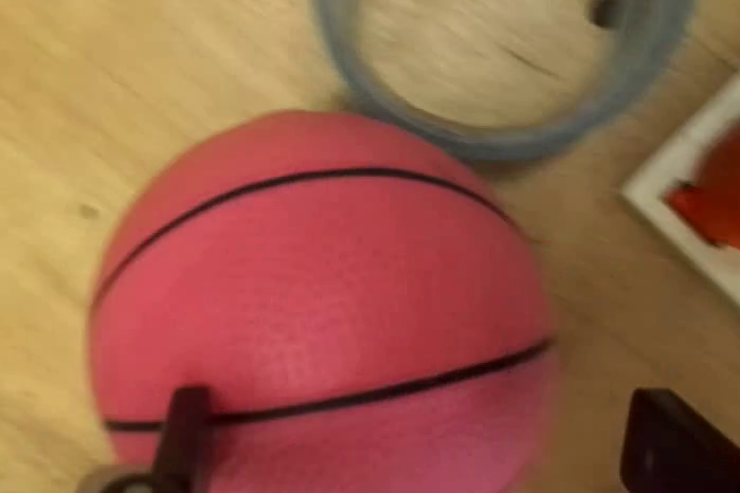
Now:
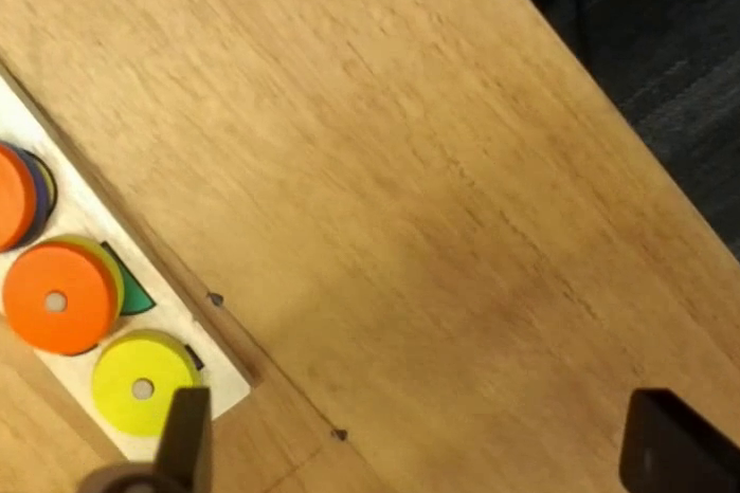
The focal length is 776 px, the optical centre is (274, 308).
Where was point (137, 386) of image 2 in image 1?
out of view
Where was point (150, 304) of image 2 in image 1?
out of view
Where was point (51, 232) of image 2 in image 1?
out of view
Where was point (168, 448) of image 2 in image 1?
on the gripper
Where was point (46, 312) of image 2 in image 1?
out of view
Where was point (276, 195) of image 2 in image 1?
out of view
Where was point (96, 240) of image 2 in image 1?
out of view
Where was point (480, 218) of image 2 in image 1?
out of view
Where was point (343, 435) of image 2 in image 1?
out of view
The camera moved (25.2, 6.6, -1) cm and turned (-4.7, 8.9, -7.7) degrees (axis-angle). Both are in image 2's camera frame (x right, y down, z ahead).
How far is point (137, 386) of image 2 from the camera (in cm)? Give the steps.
In image 1: out of view, so can't triangulate
Depth ≈ 26.3 cm
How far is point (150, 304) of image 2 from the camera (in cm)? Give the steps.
In image 1: out of view, so can't triangulate
Depth ≈ 26.7 cm
